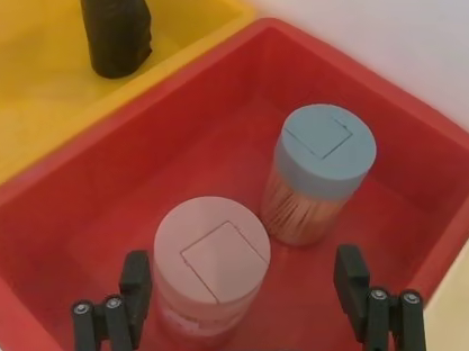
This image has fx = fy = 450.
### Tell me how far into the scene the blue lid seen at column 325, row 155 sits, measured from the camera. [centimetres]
About 22.1 cm.

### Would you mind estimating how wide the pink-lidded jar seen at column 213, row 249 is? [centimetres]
About 4.5 cm.

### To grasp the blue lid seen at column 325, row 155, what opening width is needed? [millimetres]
About 46 mm.

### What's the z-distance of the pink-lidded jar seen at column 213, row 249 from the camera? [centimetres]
About 18.5 cm.

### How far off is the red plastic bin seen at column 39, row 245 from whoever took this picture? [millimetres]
About 244 mm.

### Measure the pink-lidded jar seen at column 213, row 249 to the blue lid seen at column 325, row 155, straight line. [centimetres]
About 7.7 cm.

